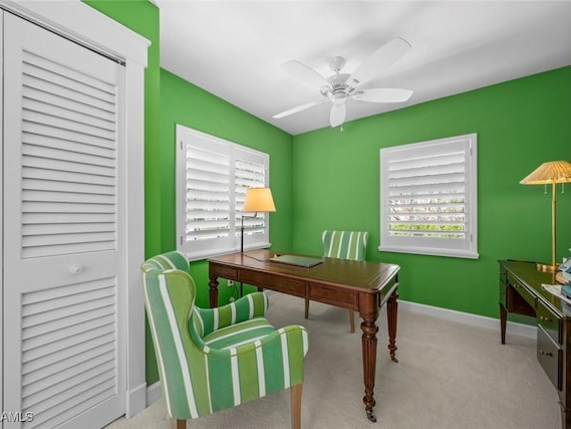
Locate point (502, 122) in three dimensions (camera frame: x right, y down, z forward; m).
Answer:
(2.32, -0.99, 2.57)

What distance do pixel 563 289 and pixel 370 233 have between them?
2.13m

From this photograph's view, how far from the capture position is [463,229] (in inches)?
109

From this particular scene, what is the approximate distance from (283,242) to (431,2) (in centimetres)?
322

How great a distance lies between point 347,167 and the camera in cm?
359

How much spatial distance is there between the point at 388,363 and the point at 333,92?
2403mm

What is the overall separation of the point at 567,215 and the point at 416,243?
1.31 metres

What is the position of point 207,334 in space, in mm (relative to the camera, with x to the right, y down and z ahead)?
(-508, 779, 1565)

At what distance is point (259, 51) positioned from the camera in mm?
2067

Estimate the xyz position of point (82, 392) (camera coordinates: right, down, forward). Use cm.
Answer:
(-111, 97, 131)

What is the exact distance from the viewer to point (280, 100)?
2985 mm

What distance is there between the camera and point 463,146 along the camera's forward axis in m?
2.76

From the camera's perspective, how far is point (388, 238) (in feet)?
10.6

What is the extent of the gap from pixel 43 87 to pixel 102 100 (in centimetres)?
25

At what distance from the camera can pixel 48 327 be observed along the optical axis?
3.94 ft

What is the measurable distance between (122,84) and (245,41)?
1023mm

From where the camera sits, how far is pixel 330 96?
221 cm

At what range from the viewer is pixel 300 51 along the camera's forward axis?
6.76 feet

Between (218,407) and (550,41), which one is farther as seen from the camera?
(550,41)

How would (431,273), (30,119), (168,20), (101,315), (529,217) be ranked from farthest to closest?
(431,273)
(529,217)
(168,20)
(101,315)
(30,119)

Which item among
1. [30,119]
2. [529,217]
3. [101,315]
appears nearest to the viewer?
[30,119]

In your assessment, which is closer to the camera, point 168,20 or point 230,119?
point 168,20
